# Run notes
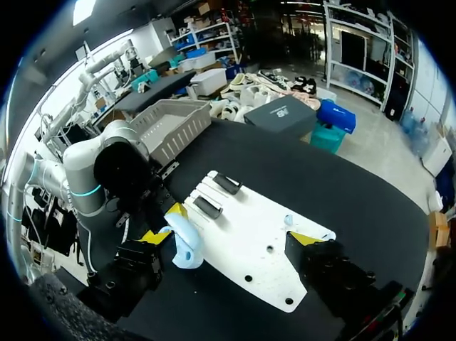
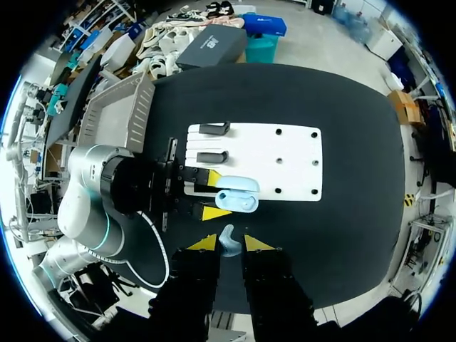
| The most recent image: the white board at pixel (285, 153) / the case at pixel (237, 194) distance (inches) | 7 |
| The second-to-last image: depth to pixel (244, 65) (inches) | 107 |
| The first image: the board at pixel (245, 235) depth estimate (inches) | 10 |
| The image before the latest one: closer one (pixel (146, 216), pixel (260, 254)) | pixel (146, 216) |
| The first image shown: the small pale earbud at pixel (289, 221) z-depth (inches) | 8 |
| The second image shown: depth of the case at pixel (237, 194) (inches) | 7 |
